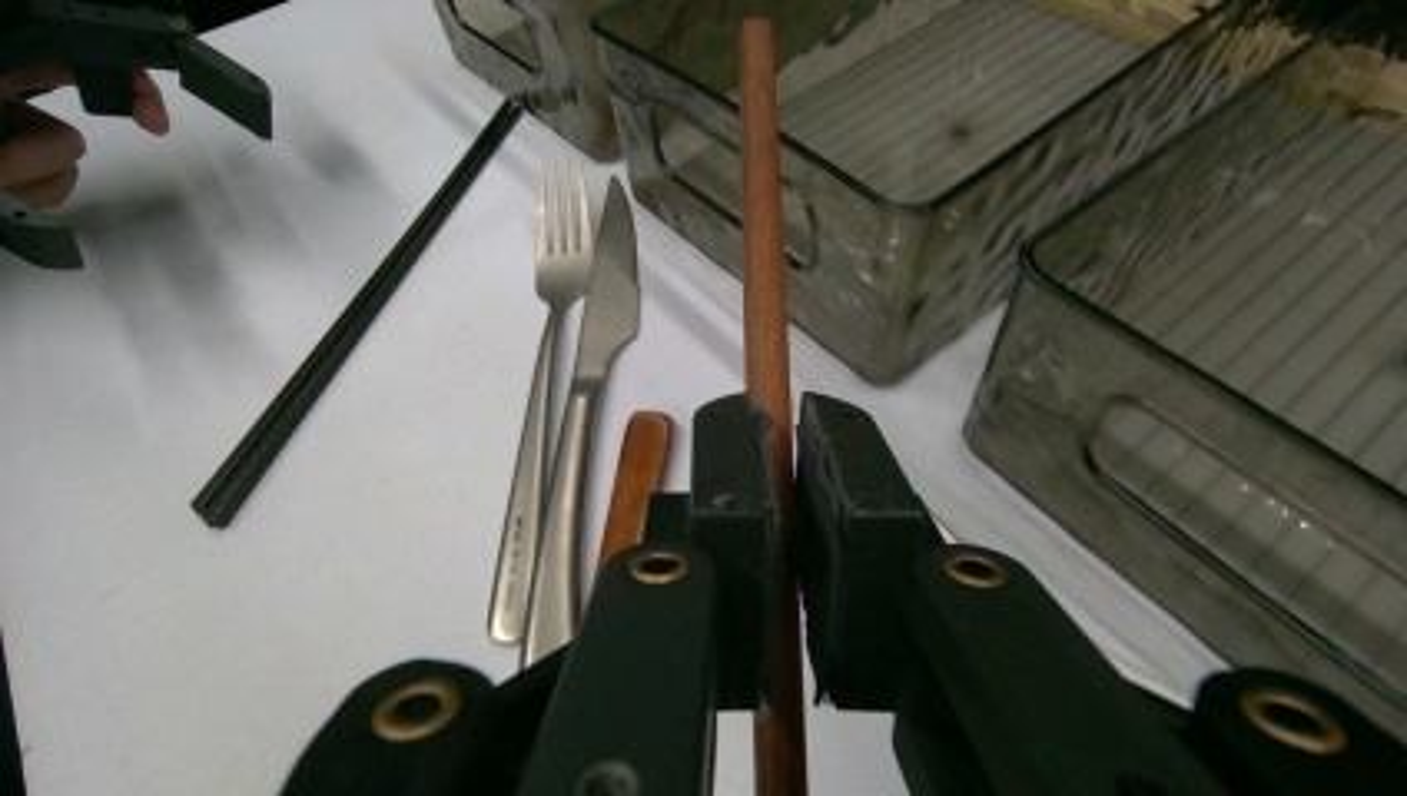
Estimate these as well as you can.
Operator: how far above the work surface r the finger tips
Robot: ~10.4 centimeters
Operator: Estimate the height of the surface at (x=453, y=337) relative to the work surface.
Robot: ~0.0 centimeters
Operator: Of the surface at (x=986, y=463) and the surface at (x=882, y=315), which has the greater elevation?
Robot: the surface at (x=882, y=315)
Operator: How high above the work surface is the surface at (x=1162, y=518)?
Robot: ~3.2 centimeters
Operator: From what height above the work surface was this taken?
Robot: ~19.9 centimeters
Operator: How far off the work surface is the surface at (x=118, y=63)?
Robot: ~7.5 centimeters
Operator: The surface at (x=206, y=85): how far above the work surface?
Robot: ~5.9 centimeters
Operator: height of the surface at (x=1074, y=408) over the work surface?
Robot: ~4.7 centimeters
